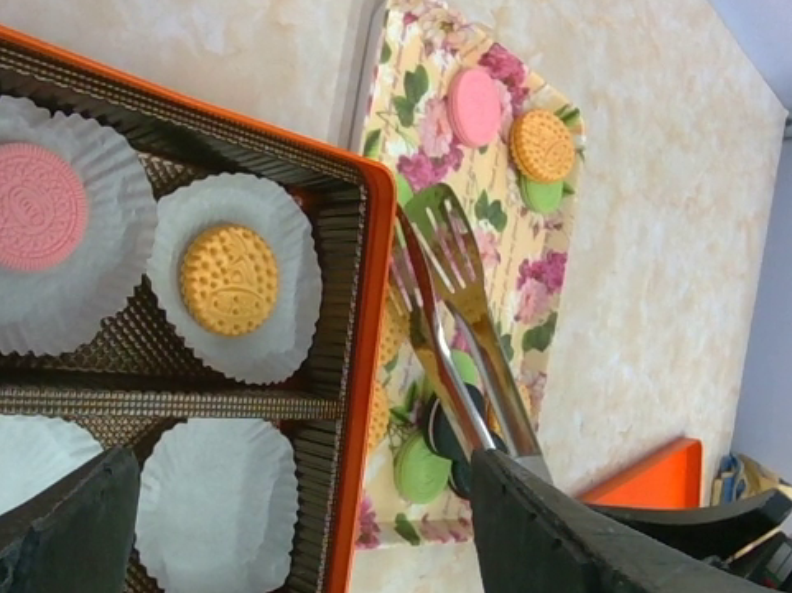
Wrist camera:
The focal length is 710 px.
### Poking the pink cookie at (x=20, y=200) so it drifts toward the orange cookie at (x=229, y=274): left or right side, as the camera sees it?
Left.

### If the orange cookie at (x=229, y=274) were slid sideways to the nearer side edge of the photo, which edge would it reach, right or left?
Left.

